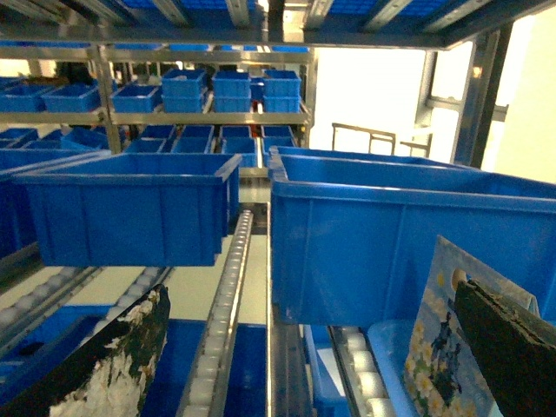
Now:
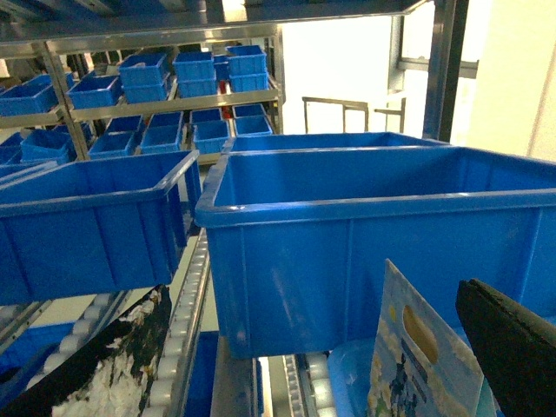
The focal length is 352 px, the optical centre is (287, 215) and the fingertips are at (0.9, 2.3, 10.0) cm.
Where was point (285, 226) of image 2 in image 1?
[348, 204]
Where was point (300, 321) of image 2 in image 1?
[347, 294]
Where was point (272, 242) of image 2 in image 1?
[334, 217]
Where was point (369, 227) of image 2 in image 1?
[418, 215]
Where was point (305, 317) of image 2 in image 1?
[352, 292]
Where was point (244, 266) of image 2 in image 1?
[308, 236]
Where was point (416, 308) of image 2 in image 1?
[466, 268]
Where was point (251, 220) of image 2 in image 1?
[320, 194]
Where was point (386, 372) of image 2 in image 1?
[428, 333]
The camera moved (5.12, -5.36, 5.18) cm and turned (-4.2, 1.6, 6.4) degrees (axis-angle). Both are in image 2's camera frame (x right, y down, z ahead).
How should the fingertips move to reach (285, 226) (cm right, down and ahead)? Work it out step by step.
In image 1: (348, 204)
Lens distortion: small
Without the rotation = (348, 204) rotated by (4.2, -1.6, -6.4) degrees = (335, 172)
Disparity in y = 172 - 226 = -54 px
Pixels from centre = 172 - 215 = -43 px
Depth = (focal length · move down - pixels from centre · move ahead) / disparity = (352 · (-5.36) - (-43) · 5.18) / (-54) = (-1886.72 - (-222.74)) / (-54) = -1663.98 / (-54) = 30.8 cm
Right of the camera = (x - centre x) · depth / focal length = (285 - 287) · 30.8 / 352 = -0.2 cm
Down from the camera = (y - centre y) · depth / focal length = (226 - 215) · 30.8 / 352 = 1.0 cm
Offset = (right, down, depth) - fingertips = (-0.2, 1.0, 30.8) - (0.9, 2.3, 10.0) = (-1.1, -1.3, 20.8) cm
If I closed now, would that point be between the fingertips? no
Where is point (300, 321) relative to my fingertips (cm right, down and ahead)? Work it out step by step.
In image 1: (347, 294)
Lens distortion: small
Without the rotation = (347, 294) rotated by (4.2, -1.6, -6.4) degrees = (343, 261)
Disparity in y = 261 - 321 = -60 px
Pixels from centre = 261 - 215 = 46 px
Depth = (focal length · move down - pixels from centre · move ahead) / disparity = (352 · (-5.36) - 46 · 5.18) / (-60) = (-1886.72 - 238.28) / (-60) = -2125 / (-60) = 35.4 cm
Right of the camera = (x - centre x) · depth / focal length = (300 - 287) · 35.4 / 352 = 1.3 cm
Down from the camera = (y - centre y) · depth / focal length = (321 - 215) · 35.4 / 352 = 10.7 cm
Offset = (right, down, depth) - fingertips = (1.3, 10.7, 35.4) - (0.9, 2.3, 10.0) = (0.4, 8.4, 25.4) cm
If I closed now, would that point be between the fingertips? no
